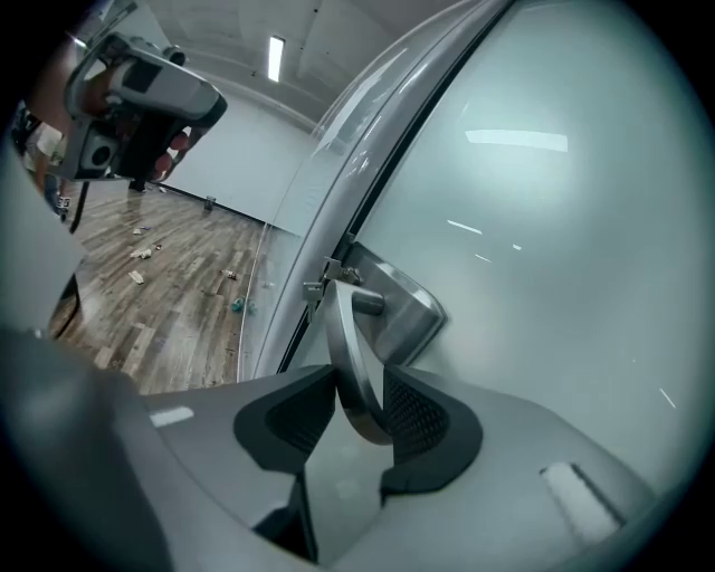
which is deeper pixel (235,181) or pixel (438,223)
It's pixel (235,181).

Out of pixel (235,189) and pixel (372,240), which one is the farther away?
Pixel (235,189) is the more distant one.

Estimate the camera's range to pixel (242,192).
About 313.3 cm from the camera.

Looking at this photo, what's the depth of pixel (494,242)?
It's roughly 9.0 cm from the lens.

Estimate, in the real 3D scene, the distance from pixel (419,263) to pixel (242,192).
Just about 452.0 cm.

